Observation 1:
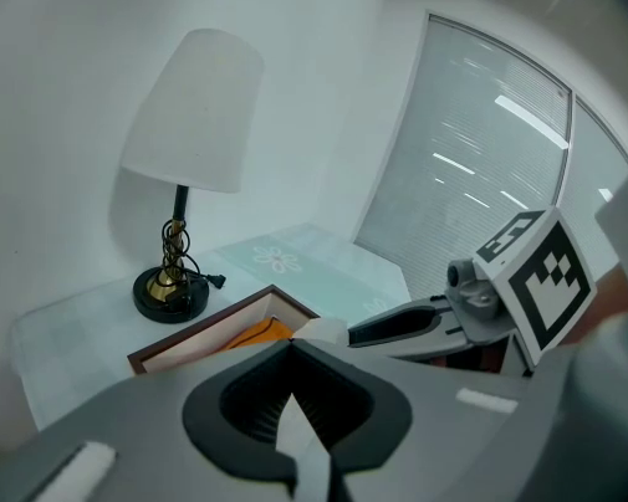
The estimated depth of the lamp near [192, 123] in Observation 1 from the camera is 133 millimetres.
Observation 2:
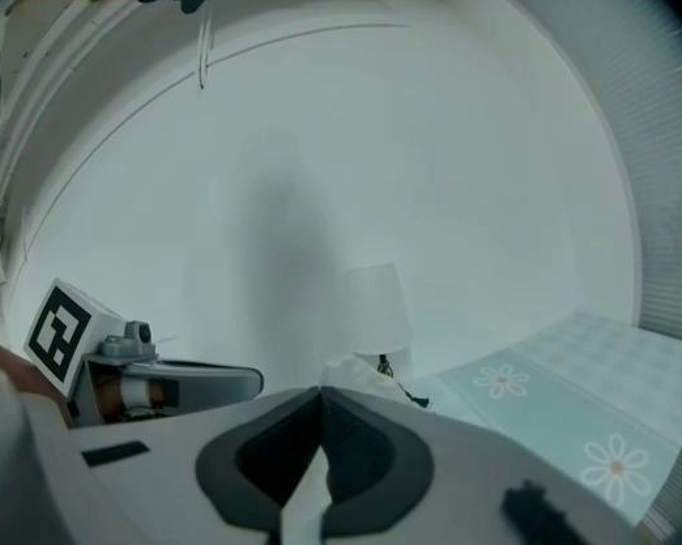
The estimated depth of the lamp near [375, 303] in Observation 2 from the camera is 381 millimetres.
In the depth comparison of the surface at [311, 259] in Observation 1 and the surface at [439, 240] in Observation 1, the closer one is the surface at [311, 259] in Observation 1.
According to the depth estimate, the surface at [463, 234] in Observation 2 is 553 millimetres from the camera.
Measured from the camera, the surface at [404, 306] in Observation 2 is 404 millimetres away.
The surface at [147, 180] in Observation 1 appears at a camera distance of 225 millimetres.
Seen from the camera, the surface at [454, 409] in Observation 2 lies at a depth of 393 millimetres.
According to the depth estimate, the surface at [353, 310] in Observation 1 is 473 millimetres from the camera.
